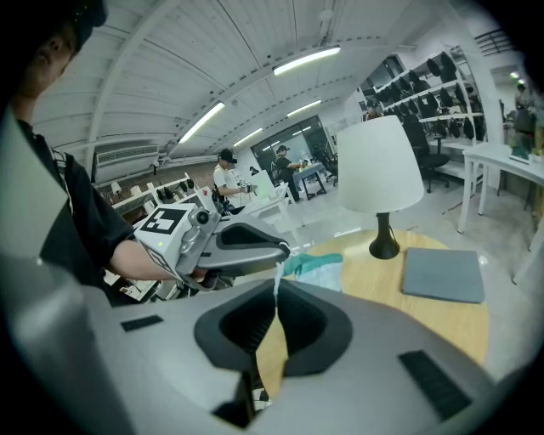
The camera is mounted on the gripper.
Prompt: How far back from the lens is the spot at <167, 142> in m? Just the number.
Response: 2.14

Prompt: How far back from the lens is the spot at <331, 110> in m? Just the number.
Response: 3.95

Prompt: How far back from the lens is the spot at <231, 127> in m? Just the number.
Response: 3.39

